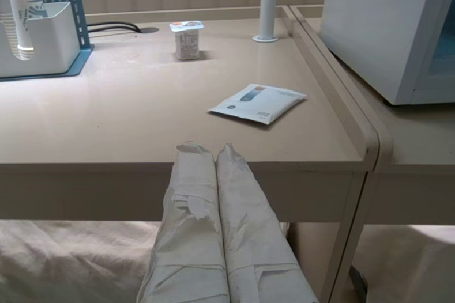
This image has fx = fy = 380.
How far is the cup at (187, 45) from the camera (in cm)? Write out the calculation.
Actual span ≈ 7.1 cm
Edges: (186, 21), (189, 60)
Span in the image = √((189 − 186)² + (60 − 21)²) = 39 px
Depth = focal length × actual span / span in the image = 380 × 7.1 / 39 = 69.2 cm
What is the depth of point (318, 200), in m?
0.468
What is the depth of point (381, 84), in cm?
53.0
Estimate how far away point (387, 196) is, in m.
0.458
